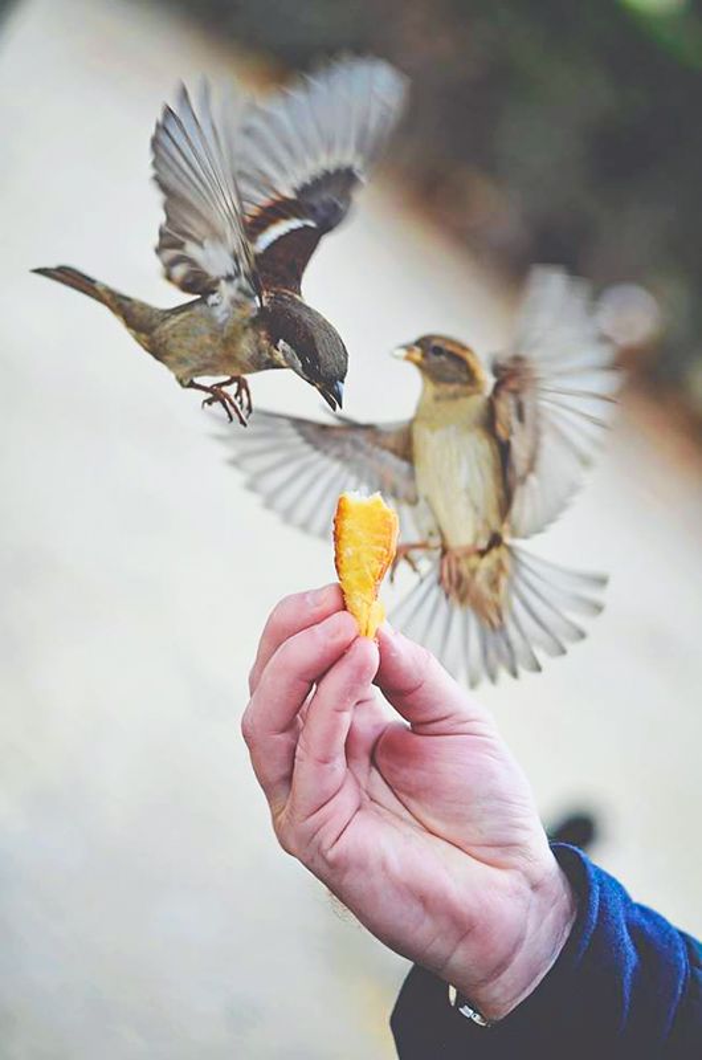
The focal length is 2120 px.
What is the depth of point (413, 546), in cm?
82.7
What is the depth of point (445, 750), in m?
0.85
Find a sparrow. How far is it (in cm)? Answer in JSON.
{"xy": [469, 478], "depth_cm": 81.1}
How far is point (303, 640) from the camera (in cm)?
76.5
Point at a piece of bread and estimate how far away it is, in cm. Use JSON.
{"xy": [363, 554], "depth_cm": 73.5}
